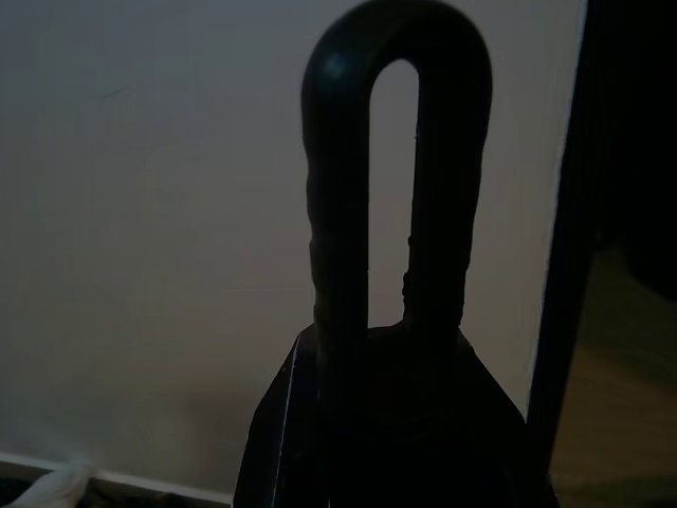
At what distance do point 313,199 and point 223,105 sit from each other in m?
0.305

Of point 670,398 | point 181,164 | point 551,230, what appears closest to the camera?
point 551,230

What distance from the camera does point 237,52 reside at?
1.016 ft

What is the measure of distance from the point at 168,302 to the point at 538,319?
1.221 feet

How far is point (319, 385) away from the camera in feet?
0.234

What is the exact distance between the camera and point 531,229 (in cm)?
32.0

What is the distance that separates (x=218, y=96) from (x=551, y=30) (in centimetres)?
23.4

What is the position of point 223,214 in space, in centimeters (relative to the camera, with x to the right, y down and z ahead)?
(-10.5, -2.9, 39.5)

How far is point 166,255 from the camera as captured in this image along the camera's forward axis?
440 millimetres

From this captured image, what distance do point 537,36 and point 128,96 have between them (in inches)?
12.21

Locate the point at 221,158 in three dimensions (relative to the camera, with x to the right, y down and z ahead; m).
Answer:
(-0.098, -0.074, 0.363)

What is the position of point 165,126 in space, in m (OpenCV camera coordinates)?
(-0.145, -0.101, 0.361)

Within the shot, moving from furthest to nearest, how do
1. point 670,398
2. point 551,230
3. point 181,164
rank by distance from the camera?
point 670,398
point 181,164
point 551,230

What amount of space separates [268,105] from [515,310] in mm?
262

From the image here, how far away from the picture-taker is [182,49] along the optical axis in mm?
320

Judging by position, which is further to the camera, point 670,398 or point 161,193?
point 670,398

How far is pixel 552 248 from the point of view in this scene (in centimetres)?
32.2

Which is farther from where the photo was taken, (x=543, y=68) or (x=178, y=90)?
(x=178, y=90)

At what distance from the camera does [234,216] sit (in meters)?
0.392

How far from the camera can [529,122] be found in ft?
0.925

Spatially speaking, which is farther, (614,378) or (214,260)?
(614,378)

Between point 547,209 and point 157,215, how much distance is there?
0.346 meters

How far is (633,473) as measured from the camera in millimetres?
871
